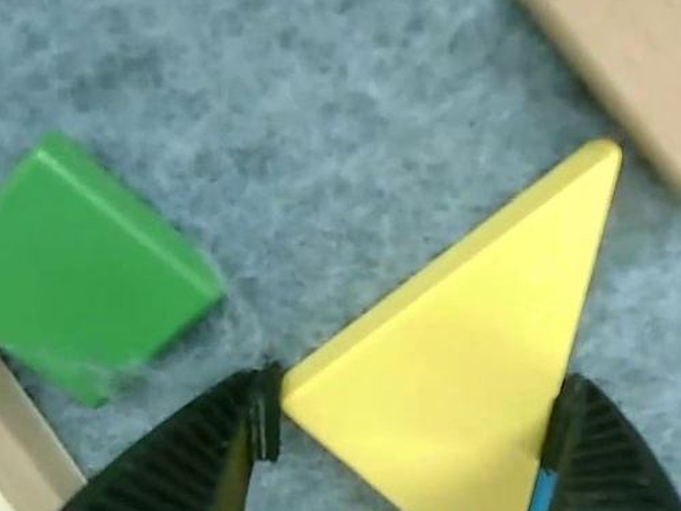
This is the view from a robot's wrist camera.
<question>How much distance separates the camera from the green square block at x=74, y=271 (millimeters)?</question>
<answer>94 mm.</answer>
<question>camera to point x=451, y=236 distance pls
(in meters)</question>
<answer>0.101 m.</answer>
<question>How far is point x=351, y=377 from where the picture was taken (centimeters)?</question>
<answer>10.6 cm.</answer>
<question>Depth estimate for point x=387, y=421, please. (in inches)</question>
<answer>4.3 in.</answer>
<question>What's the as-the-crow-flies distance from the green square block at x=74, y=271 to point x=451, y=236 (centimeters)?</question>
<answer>6.0 cm.</answer>
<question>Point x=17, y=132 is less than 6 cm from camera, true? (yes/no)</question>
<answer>No.</answer>
